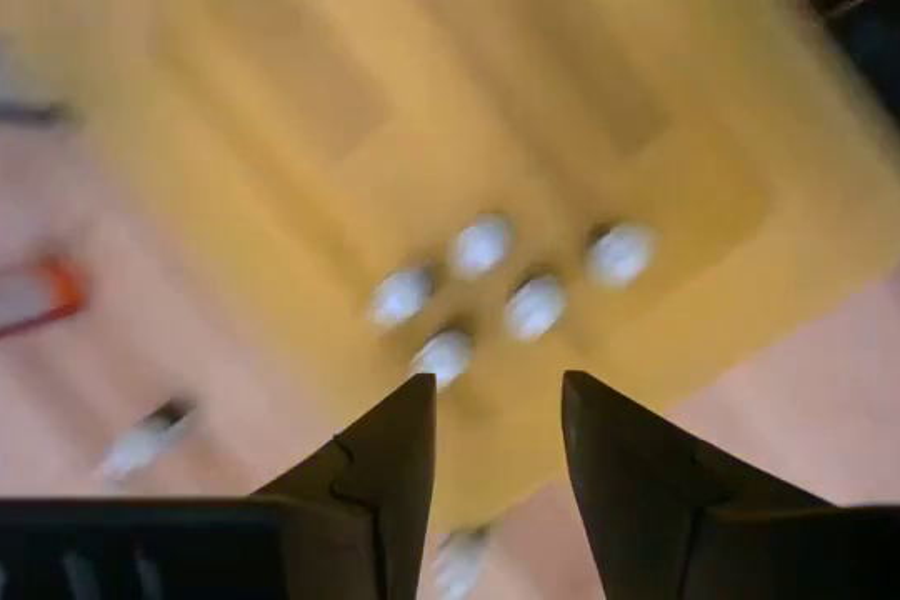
distance from fingertips to the yellow tray at (334, 100): 6.7 inches
